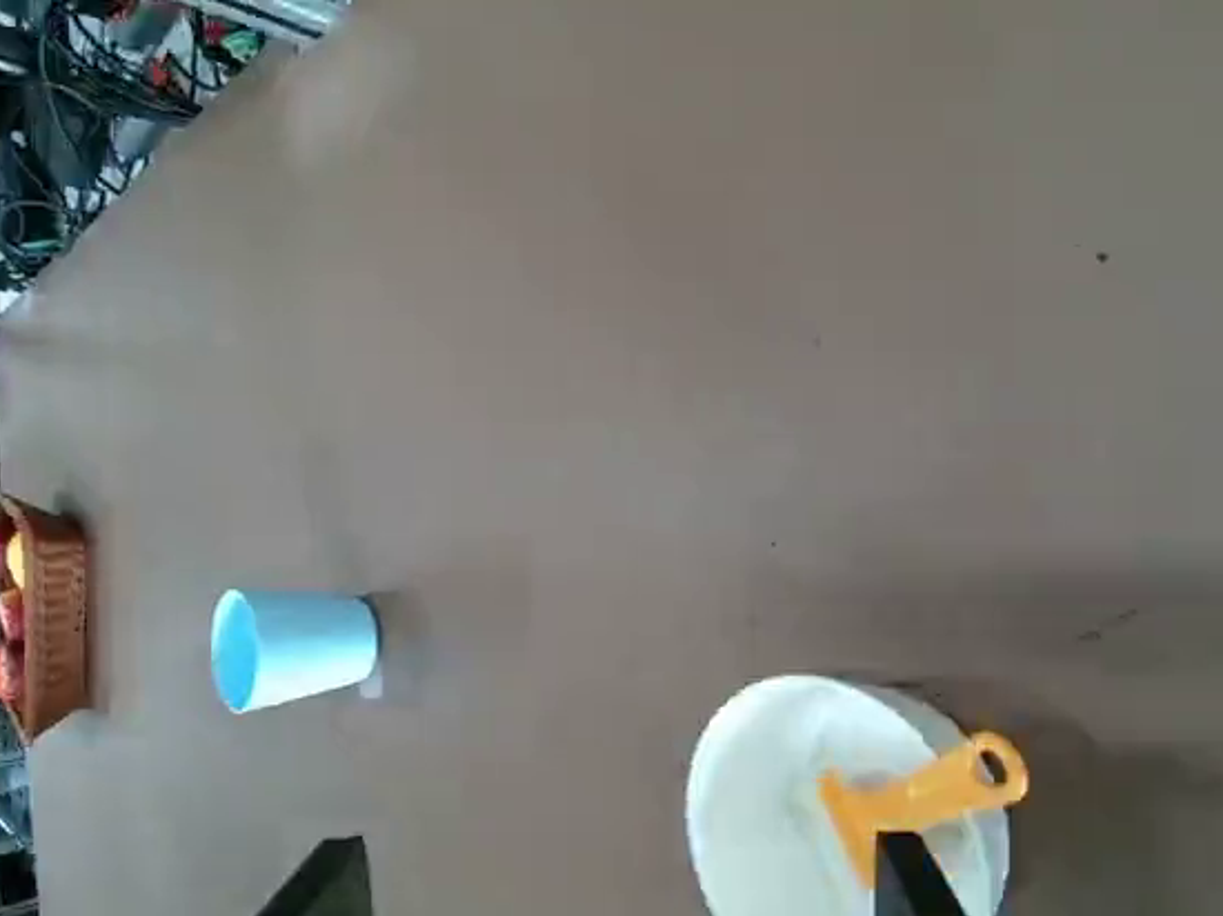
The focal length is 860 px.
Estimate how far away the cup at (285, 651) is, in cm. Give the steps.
Actual size ~ 10.2 cm
Opposite edges: (212, 651), (376, 651)
Size in the image = 376 - 212 = 164 px
Depth = focal length * actual size / size in the image = 860 * 10.2 / 164 = 53.5 cm
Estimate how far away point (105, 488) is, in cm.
94.2
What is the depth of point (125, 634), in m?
0.932
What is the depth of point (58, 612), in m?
1.017
